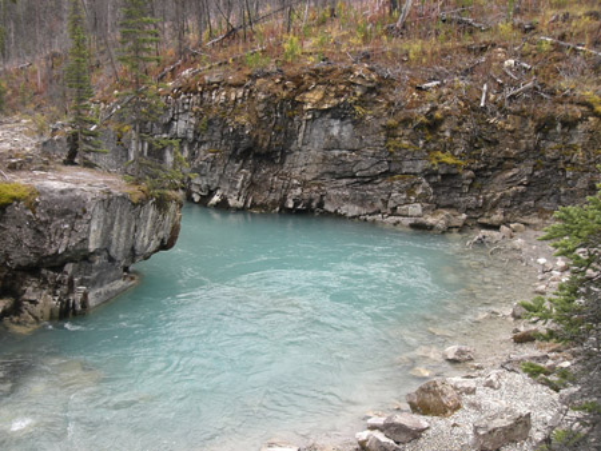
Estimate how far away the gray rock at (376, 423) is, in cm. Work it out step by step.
Opposite edges: (366, 422), (384, 422)
Physical span ≈ 34.5 cm
Span in pixels = 384 - 366 = 18 px
Focal length ≈ 430 px
Depth = focal length × physical span / span in pixels = 430 × 34.5 / 18 = 824.2 cm
